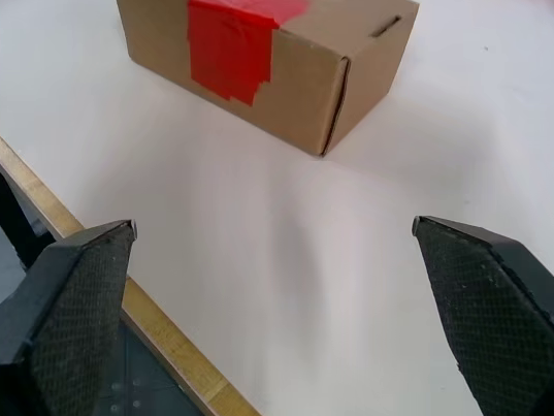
Which one is less deep in the scene, the spot at (262, 213) or the spot at (345, 155)?
The spot at (262, 213).
Depth estimate for the spot at (71, 265), please.
Approx. 0.069 meters.
Please report the distance between the lens and the spot at (99, 177).
Approx. 0.199 meters.
Hey, which is nearer the camera, the spot at (89, 410) or the spot at (363, 14)?
The spot at (89, 410).
